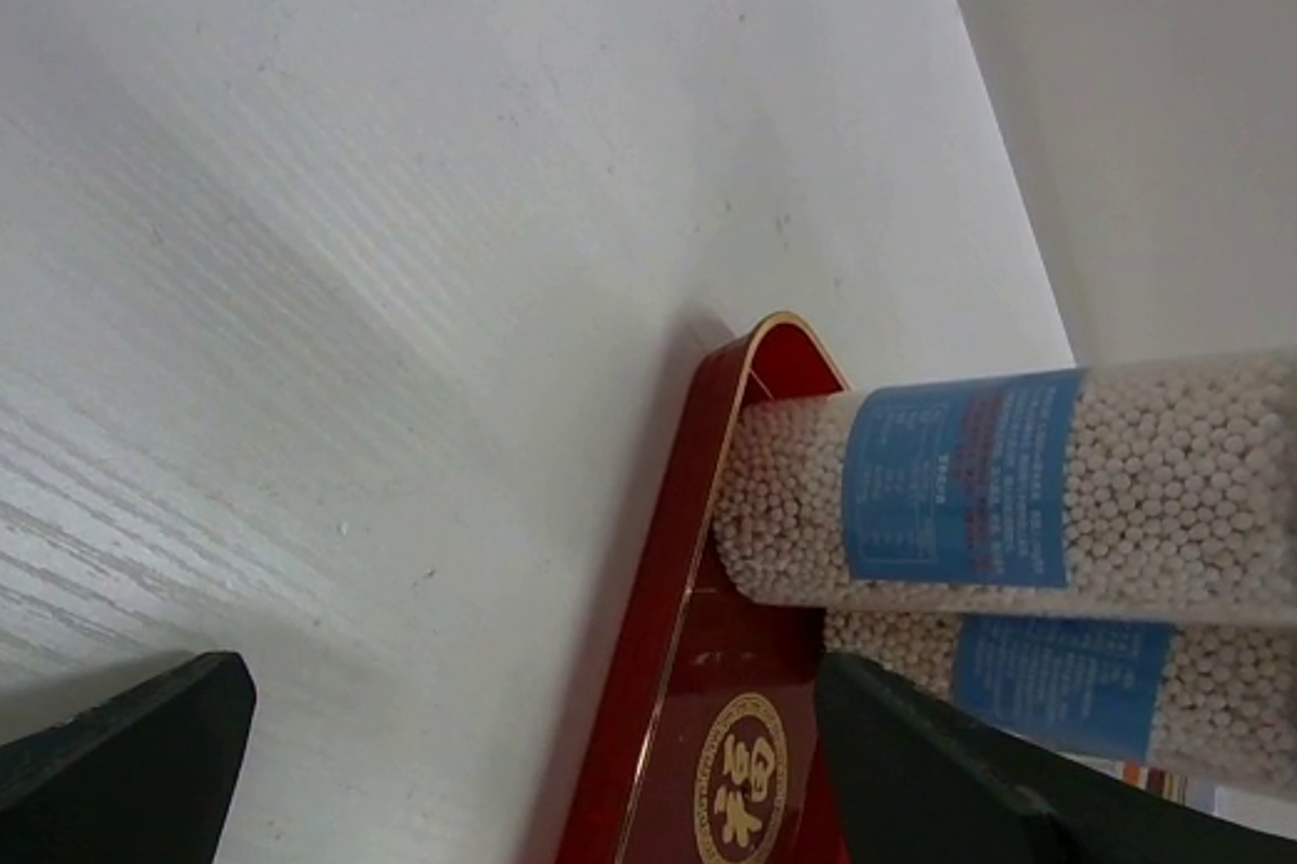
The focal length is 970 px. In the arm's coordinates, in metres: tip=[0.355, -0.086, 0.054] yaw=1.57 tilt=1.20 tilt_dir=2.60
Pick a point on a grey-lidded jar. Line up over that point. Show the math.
Grey-lidded jar: pixel (1188, 489)
Spot straight below the gripper: (349, 665)
Offset right in the image ≈ 0.115 m
Offset up in the image ≈ 0.034 m
Image right, in the arm's axes = (cos(yaw), sin(yaw)) = (cos(1.57), sin(1.57)) = (0.001, 1.000)
Image up, in the arm's axes = (-sin(yaw), cos(yaw)) = (-1.000, 0.001)
Move = offset right × image right + offset up × image up = 0.115 × (0.001, 1.000) + 0.034 × (-1.000, 0.001) = (-0.034, 0.115) m
New position = tip + move = (0.355, -0.086) + (-0.034, 0.115) = (0.321, 0.029) m
Length of the move = √((-0.034)² + 0.115²) = 0.120 m
Lined up to begin with (within 0.02 m)? 0.120 ≥ 0.02, so no
